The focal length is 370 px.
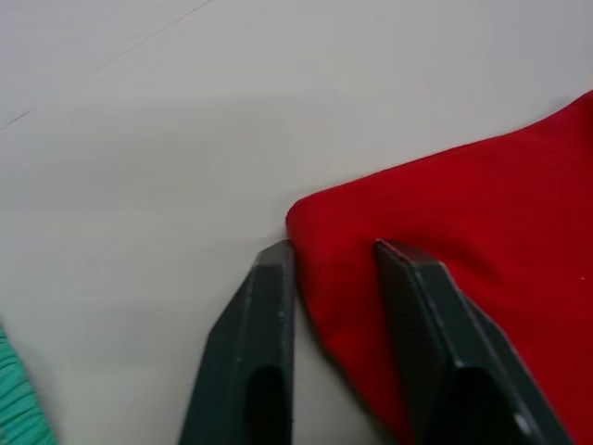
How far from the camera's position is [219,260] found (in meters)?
0.096

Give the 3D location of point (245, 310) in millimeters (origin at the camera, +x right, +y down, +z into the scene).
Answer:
(-9, 16, 66)

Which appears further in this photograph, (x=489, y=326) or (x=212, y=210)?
(x=212, y=210)

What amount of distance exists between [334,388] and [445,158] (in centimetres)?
7.2

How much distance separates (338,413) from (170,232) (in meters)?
0.063

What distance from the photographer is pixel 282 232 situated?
9.8 centimetres

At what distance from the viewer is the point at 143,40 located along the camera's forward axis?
140 millimetres

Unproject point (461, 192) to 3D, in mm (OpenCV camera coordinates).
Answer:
(48, -8, 105)

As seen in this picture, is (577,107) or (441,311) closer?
(441,311)

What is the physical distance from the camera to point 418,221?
0.099 m

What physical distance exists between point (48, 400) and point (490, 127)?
140 mm

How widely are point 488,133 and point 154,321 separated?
0.363 ft

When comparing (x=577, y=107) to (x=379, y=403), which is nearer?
(x=379, y=403)

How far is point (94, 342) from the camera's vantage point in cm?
8.8

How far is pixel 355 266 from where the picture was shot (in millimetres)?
92

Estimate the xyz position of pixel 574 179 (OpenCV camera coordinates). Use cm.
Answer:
(8.3, -1.3, 10.8)

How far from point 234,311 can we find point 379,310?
39mm

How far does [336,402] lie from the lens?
0.273 feet

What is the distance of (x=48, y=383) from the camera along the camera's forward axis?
8.4 cm

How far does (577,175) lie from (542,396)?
0.080m

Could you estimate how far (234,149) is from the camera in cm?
11.4
